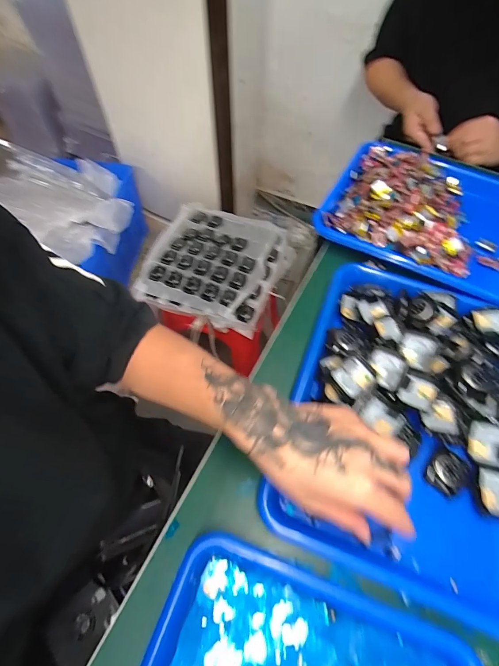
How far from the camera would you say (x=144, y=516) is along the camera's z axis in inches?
16.69

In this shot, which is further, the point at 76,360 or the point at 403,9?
the point at 403,9

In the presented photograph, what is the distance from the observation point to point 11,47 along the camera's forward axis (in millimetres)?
1371

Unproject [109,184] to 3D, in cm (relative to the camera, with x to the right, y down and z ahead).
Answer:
(-52.6, -55.6, 124.5)

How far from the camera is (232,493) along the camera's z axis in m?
0.340

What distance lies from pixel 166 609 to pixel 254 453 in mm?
147

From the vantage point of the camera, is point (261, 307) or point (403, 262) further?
point (261, 307)

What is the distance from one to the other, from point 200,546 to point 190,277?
61.9cm

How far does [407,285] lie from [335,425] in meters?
0.248

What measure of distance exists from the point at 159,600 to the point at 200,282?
1.986 ft

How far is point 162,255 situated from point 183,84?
0.744 meters

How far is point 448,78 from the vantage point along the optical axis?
918mm

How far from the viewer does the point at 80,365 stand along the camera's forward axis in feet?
1.094

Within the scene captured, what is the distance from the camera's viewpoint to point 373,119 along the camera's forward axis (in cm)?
110.1

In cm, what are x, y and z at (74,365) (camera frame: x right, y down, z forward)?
(-17.4, 3.3, 32.9)

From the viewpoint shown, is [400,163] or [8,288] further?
[400,163]

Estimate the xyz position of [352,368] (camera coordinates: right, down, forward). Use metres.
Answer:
(0.111, 0.038, 0.357)

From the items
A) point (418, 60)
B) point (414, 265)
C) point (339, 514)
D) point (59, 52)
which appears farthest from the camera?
point (59, 52)

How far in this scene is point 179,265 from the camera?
2.696 ft

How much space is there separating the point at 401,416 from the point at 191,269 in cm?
61.2

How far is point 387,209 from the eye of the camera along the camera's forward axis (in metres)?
0.472

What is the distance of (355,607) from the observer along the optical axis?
0.271 metres

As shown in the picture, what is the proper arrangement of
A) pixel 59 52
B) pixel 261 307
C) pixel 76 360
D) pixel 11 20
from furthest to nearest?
pixel 11 20 > pixel 59 52 > pixel 261 307 > pixel 76 360
